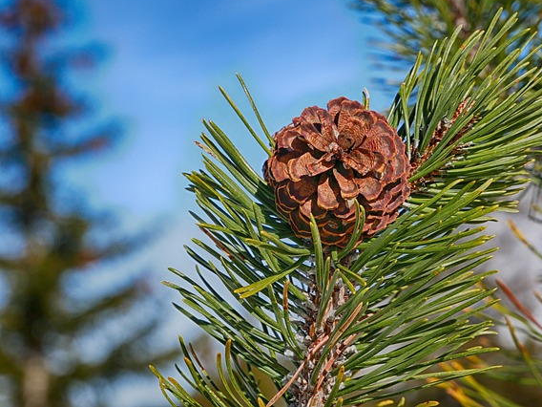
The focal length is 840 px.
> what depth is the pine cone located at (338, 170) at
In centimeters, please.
About 25.0 cm.
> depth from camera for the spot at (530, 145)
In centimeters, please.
Roughly 25.7 cm.
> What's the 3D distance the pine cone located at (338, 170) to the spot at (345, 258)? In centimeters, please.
Somewhere around 2.8 cm.
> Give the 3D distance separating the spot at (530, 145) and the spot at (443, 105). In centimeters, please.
I'd say 3.0 cm.
